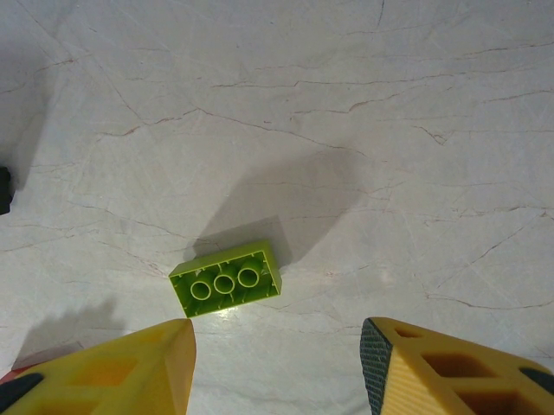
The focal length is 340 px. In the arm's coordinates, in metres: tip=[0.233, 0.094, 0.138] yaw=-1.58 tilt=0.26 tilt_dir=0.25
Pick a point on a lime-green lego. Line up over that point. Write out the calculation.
Lime-green lego: pixel (239, 276)
Spot straight below the gripper: (290, 221)
Gap right in the picture ≈ -0.031 m
Gap up in the picture ≈ -0.029 m
Picture right, in the arm's axes = (cos(yaw), sin(yaw)) = (cos(-1.58), sin(-1.58)) = (-0.009, -1.000)
Picture up, in the arm's axes = (-sin(yaw), cos(yaw)) = (1.000, -0.009)
Move = gap right × picture right + gap up × picture up = -0.031 × (-0.009, -1.000) + (-0.029) × (1.000, -0.009) = (-0.029, 0.031) m
Target = tip + move = (0.233, 0.094) + (-0.029, 0.031) = (0.204, 0.125) m
Distance to move = √((-0.029)² + 0.031²) = 0.042 m
Lined up already (within 0.02 m)? 0.042 ≥ 0.02, so no
